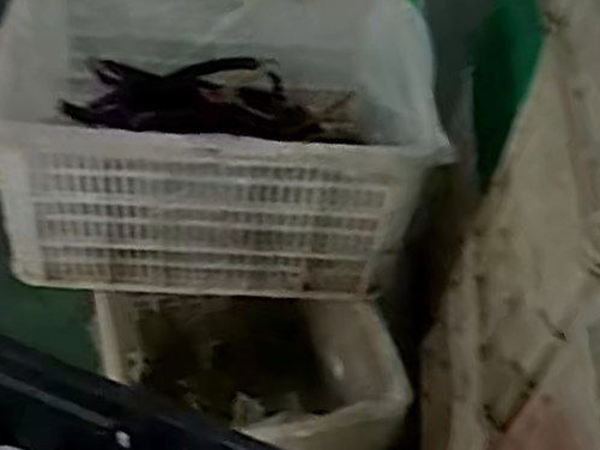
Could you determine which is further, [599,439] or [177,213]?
[177,213]

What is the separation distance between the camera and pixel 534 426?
3.122 ft

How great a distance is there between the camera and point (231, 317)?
1.545 meters

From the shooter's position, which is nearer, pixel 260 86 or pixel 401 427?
pixel 401 427

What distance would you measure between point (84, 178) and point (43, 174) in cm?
5.6

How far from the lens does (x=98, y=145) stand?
1144 millimetres

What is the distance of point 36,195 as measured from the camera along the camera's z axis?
45.94 inches

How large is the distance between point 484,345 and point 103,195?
576mm

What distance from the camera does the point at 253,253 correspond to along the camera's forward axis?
1.295 metres

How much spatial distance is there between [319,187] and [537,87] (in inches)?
12.51

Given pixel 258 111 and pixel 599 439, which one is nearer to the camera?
pixel 599 439

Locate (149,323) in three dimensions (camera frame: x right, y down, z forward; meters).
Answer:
(-0.330, 0.215, 1.844)

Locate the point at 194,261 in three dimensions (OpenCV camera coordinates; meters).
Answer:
(-0.162, 0.056, 1.299)

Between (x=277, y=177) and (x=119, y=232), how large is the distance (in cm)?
26.2

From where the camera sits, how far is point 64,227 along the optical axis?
1233 mm

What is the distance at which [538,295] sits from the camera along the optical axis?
983mm

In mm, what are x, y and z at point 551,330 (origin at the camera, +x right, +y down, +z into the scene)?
(270, 114, 936)

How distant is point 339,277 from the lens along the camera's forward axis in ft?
4.374

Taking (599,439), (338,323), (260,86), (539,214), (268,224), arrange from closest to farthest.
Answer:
(599,439)
(539,214)
(268,224)
(338,323)
(260,86)

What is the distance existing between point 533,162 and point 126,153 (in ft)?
1.789

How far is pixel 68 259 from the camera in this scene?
1.283 m

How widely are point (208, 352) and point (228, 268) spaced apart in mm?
328

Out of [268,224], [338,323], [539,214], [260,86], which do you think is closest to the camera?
[539,214]
